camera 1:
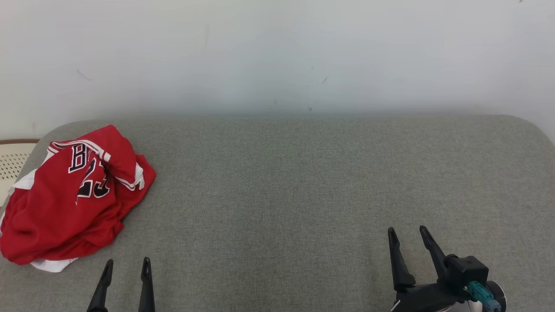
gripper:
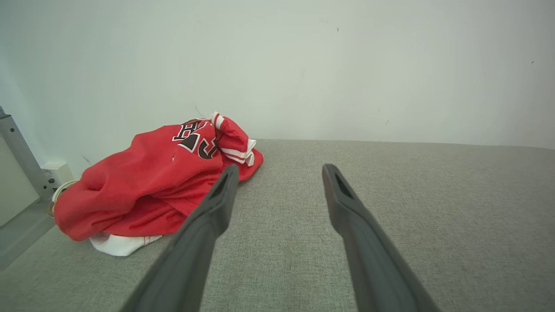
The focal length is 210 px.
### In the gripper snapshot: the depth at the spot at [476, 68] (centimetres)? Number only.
52

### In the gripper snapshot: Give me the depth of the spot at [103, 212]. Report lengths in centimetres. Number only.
20

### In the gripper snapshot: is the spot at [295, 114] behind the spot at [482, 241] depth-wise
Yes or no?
yes

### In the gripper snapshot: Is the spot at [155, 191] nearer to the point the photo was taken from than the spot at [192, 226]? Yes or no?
no

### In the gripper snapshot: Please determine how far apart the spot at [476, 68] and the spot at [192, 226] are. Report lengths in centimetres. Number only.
77

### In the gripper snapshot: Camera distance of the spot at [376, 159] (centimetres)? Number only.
37

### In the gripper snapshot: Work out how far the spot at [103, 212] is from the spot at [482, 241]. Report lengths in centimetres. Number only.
41

